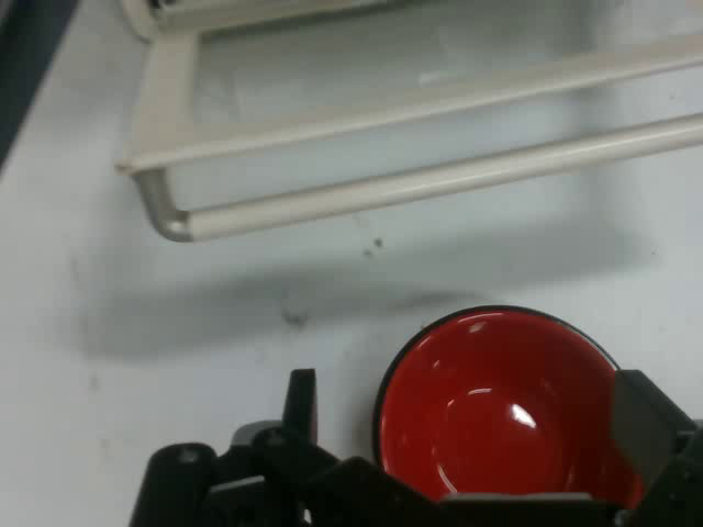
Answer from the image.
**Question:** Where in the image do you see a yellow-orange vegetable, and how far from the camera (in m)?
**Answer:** I don't see the yellow-orange vegetable anywhere in the frame.

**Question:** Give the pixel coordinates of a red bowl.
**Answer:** <494, 429>

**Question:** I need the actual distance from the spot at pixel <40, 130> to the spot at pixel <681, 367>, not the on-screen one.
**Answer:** ~0.545 m

